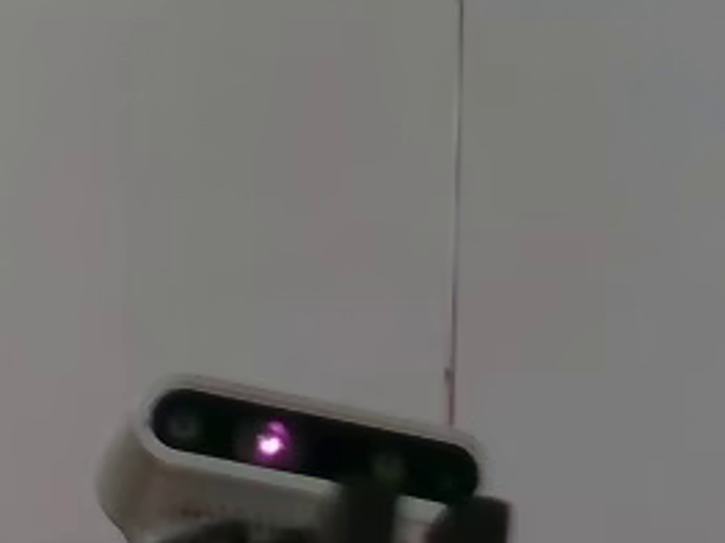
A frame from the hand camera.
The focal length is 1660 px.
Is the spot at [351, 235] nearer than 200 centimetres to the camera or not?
yes
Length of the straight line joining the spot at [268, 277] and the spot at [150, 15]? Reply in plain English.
The straight-line distance between the spot at [268, 277] and the spot at [150, 15] is 14.5 centimetres.
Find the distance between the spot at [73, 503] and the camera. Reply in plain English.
The range from the camera to the spot at [73, 503] is 83.5 centimetres.
